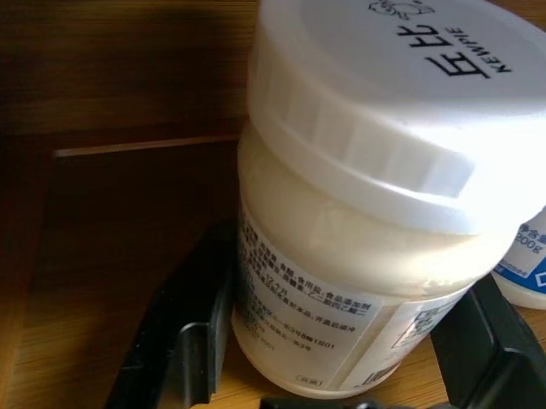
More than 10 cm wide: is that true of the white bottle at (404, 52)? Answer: Nope.
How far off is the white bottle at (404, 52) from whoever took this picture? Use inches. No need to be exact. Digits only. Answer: 2
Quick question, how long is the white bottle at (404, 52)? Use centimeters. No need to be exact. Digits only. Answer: 8
